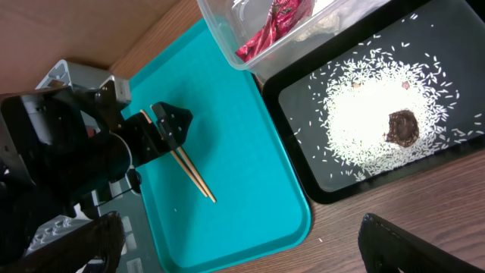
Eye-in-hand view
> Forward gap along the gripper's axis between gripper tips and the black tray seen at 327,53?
281 millimeters in the pointing direction.
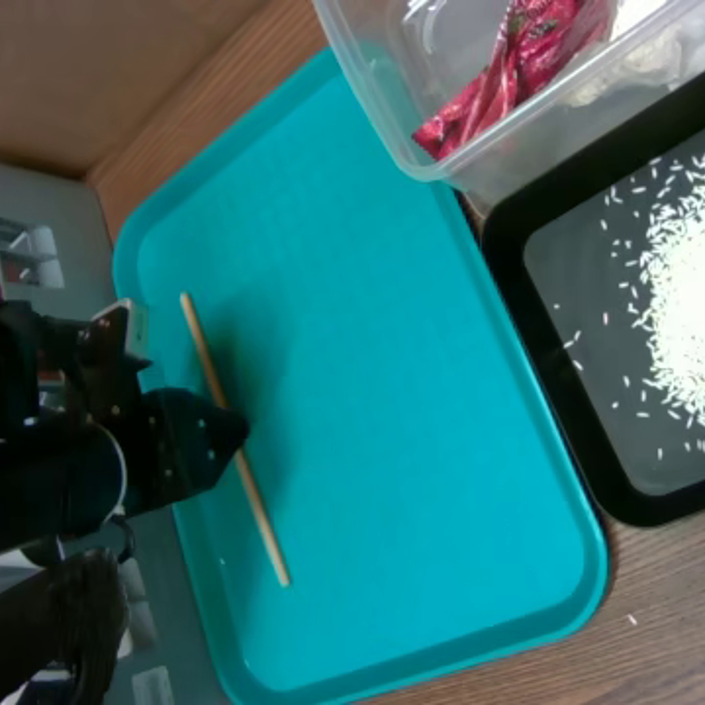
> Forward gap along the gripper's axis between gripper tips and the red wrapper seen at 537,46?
285 millimeters in the pointing direction.
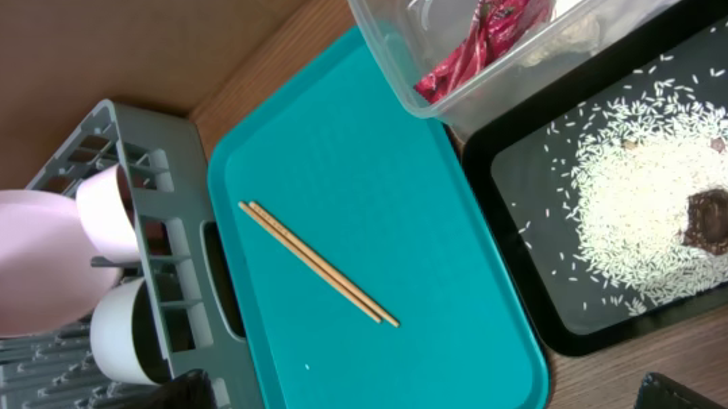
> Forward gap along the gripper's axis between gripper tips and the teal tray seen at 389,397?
239 millimeters in the pointing direction.
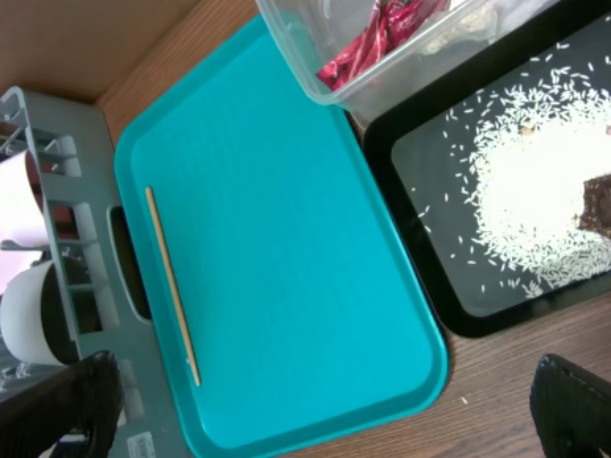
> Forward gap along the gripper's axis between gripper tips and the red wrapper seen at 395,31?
280 millimeters in the pointing direction.
